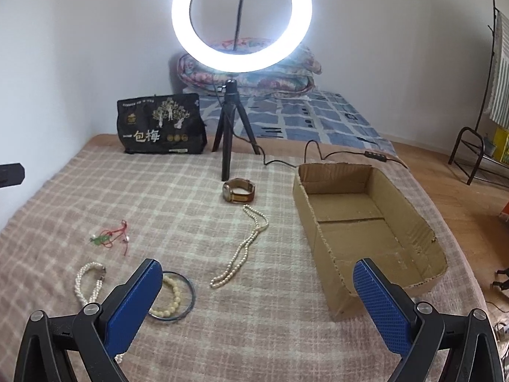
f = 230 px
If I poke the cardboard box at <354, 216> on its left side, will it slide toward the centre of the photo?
no
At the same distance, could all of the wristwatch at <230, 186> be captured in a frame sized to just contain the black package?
yes
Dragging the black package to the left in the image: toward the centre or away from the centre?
away from the centre
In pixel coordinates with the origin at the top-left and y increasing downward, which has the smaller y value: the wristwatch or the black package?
the black package
